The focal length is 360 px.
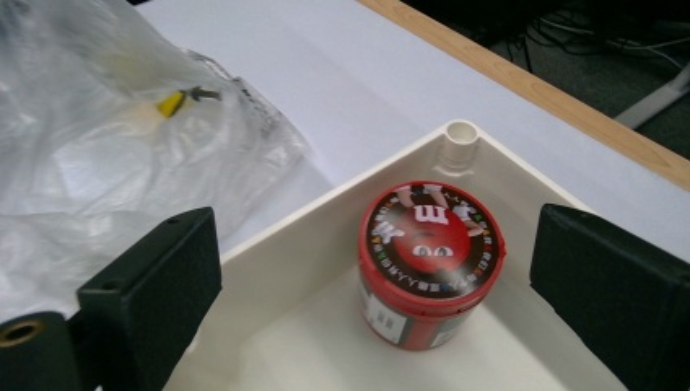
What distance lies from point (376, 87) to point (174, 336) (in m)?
0.31

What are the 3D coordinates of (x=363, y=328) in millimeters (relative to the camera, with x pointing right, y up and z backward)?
(12, -80, -211)

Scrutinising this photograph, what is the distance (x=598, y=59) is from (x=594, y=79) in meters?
0.14

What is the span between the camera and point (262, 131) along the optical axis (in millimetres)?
283

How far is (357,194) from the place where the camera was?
0.18 meters

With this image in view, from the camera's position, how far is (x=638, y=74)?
138.0 cm

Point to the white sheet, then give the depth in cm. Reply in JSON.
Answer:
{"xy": [350, 74], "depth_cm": 35.7}

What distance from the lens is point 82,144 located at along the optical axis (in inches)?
12.20

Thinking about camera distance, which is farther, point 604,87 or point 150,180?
point 604,87

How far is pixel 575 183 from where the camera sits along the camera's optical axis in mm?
270

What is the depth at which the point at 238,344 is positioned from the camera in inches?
8.07

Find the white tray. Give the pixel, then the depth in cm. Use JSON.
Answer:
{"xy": [326, 214], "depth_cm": 17.7}

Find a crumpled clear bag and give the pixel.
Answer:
[106,129]

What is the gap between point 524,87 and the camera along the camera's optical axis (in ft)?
1.19

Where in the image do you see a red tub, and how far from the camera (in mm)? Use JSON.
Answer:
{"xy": [430, 264], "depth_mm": 152}

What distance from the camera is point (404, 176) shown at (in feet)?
0.65

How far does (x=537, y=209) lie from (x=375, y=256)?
0.09m

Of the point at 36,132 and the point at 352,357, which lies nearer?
the point at 352,357

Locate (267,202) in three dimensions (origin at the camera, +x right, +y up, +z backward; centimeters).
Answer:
(-5.8, -0.6, -26.8)

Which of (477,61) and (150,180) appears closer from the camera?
(150,180)

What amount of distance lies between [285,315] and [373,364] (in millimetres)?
59
